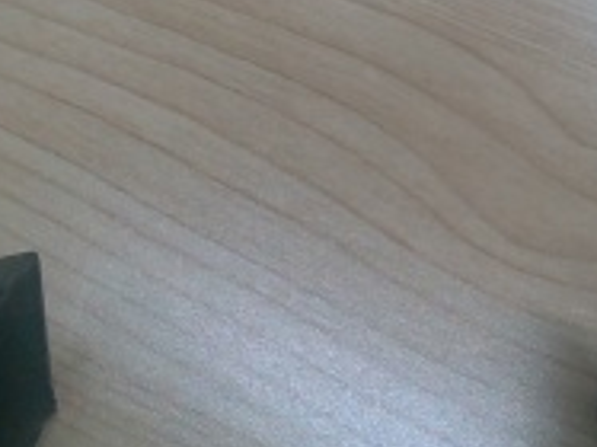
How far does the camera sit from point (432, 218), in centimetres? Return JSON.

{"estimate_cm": 11.8}

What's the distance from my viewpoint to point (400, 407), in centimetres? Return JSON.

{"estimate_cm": 10.2}

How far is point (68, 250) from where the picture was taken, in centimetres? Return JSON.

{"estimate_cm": 11.2}

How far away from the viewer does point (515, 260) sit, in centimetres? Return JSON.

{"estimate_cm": 11.4}

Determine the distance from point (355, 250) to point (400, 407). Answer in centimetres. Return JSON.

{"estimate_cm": 2.6}

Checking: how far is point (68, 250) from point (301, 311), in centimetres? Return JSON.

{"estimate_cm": 3.9}

